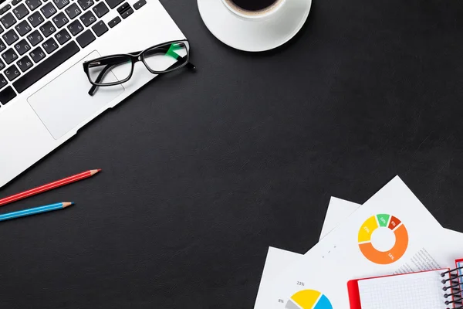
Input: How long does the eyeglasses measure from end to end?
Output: 13.1 cm.
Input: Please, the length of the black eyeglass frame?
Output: 13.0 cm.
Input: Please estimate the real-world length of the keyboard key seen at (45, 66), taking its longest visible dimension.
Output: 9.3 cm.
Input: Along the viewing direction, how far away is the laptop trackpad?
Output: 94.7 cm.
